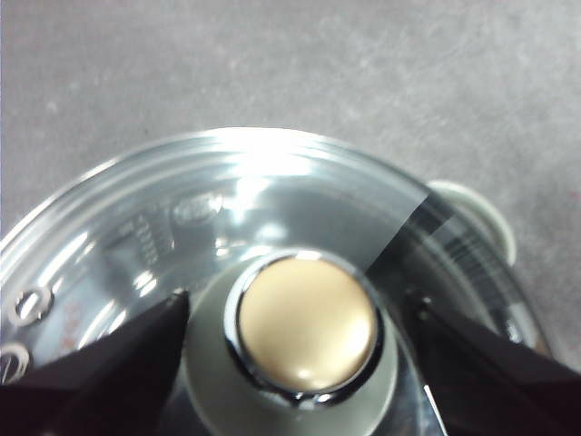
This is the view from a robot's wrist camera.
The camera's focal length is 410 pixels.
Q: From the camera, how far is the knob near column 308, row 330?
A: From the viewpoint of this photo, the knob near column 308, row 330 is 11.4 centimeters away.
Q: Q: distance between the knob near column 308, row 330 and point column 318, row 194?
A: Going straight from the knob near column 308, row 330 to point column 318, row 194 covers 12.3 centimeters.
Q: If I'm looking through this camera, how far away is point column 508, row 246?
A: From the viewpoint of this photo, point column 508, row 246 is 22.6 centimeters away.
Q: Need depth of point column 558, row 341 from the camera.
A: The depth of point column 558, row 341 is 33.4 centimeters.
